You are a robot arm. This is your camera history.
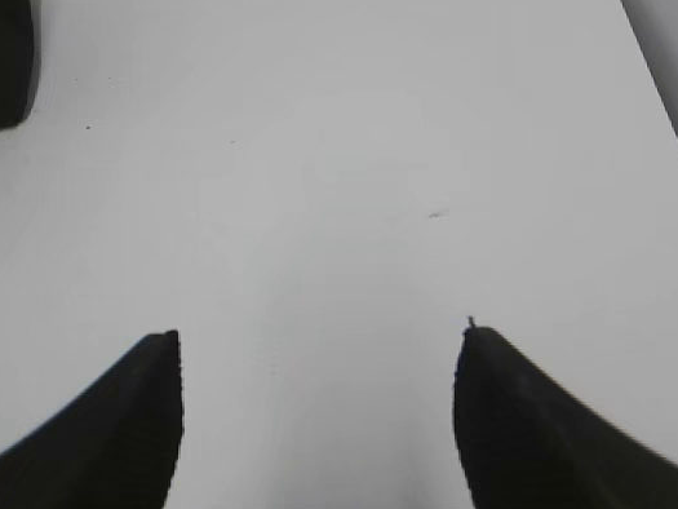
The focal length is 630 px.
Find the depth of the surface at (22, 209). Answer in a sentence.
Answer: That's 0.367 m.
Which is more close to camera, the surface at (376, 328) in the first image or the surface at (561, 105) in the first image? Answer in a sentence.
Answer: The surface at (376, 328) in the first image is in front.
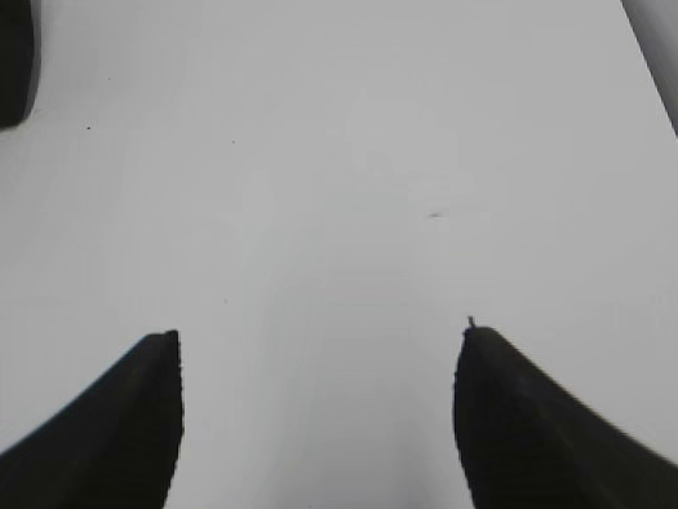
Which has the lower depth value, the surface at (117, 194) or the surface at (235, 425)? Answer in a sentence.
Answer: The surface at (235, 425) is closest.
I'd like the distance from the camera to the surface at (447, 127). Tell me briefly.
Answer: 0.393 m, roughly.
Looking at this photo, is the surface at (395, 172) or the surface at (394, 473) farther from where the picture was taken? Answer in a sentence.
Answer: The surface at (395, 172) is deeper.
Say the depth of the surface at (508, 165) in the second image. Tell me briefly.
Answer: About 0.378 m.
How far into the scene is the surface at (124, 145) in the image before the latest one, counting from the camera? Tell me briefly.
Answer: 0.389 m, roughly.
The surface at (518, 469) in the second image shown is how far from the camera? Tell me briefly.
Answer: Estimated at 0.091 m.
